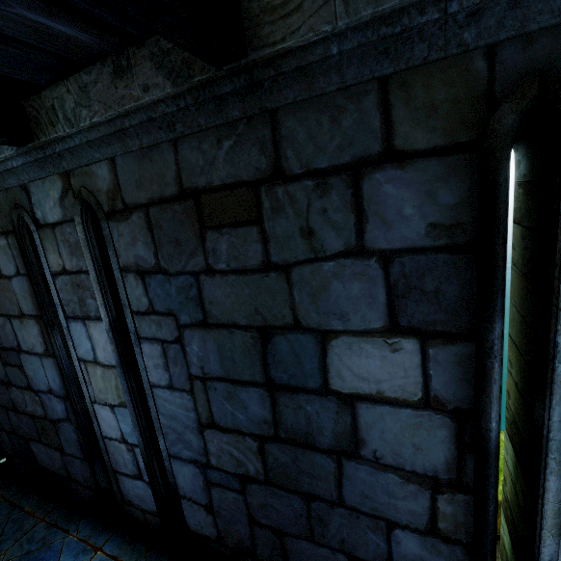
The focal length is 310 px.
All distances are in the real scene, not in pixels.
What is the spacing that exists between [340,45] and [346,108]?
0.25 metres

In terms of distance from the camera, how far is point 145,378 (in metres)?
2.71

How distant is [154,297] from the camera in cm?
242

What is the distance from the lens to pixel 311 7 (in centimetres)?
135

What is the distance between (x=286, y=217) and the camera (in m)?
1.81

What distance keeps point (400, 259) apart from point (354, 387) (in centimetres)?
86

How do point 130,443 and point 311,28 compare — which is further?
point 130,443

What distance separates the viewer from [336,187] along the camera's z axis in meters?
1.65

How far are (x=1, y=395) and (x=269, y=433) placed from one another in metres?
4.16

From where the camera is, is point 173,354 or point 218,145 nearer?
point 218,145

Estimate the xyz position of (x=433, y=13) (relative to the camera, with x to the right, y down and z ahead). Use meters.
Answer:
(0.61, -1.06, 1.25)

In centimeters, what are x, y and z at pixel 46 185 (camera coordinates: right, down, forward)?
(-200, -81, 257)

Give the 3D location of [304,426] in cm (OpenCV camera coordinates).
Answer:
(16, 103, 218)

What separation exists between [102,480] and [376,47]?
4.79 metres

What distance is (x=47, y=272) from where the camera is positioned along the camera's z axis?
287cm

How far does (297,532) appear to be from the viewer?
97.8 inches

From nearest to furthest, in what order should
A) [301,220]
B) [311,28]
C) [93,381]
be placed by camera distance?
[311,28], [301,220], [93,381]

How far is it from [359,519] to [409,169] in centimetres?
234

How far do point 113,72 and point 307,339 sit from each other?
79.6 inches

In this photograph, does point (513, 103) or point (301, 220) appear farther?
point (301, 220)

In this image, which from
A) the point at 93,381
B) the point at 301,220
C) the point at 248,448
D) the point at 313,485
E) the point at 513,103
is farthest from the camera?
the point at 93,381

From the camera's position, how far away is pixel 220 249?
6.73 ft

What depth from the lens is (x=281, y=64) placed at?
1513 mm
